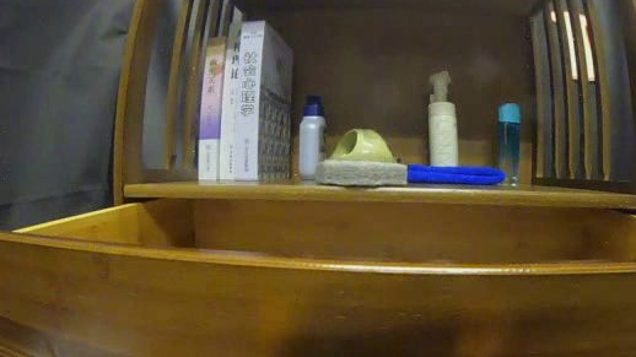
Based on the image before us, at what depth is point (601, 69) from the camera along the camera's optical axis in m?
0.390

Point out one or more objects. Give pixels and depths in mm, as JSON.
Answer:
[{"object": "wooden drawer", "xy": [368, 310], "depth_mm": 123}, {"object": "countertop shelf", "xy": [589, 196], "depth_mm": 307}, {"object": "grey sponge", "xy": [361, 172], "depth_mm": 335}, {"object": "blue cloth", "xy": [454, 174], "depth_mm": 499}]

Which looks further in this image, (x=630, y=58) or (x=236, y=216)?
(x=236, y=216)

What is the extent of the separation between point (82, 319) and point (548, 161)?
0.664 m

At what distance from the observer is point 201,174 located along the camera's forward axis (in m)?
0.546

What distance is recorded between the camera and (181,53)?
48.0 centimetres

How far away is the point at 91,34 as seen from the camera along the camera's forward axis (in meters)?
0.906

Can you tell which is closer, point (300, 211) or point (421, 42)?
point (300, 211)

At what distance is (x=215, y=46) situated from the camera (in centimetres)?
54.1

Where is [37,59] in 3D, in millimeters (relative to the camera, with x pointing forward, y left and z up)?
(760, 685, 359)

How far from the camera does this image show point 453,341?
11.8cm

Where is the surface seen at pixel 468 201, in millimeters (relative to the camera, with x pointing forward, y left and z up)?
(319, -125, -20)

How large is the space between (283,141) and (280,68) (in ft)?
0.431

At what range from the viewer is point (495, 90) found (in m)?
0.642

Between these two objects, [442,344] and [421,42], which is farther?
[421,42]

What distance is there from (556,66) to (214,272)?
0.606m

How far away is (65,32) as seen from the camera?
0.830 meters
